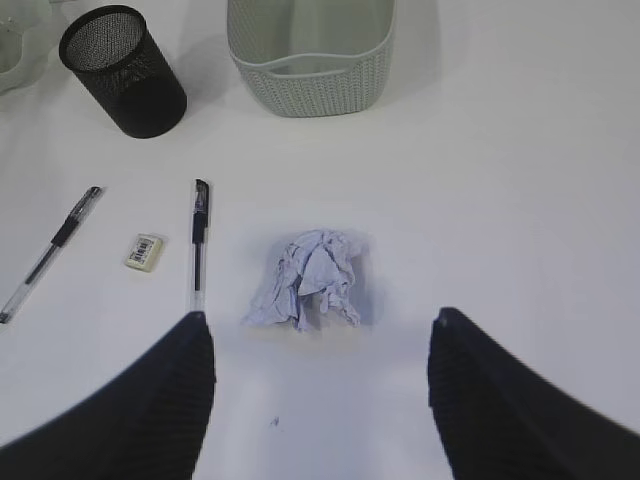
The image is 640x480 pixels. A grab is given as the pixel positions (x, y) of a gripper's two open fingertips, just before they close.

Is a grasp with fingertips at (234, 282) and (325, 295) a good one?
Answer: No

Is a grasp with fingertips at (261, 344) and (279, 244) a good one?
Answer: No

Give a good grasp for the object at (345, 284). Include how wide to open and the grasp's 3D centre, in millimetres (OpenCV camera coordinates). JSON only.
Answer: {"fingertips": [[267, 281], [362, 291]], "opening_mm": 82, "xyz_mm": [-7, 54, 407]}

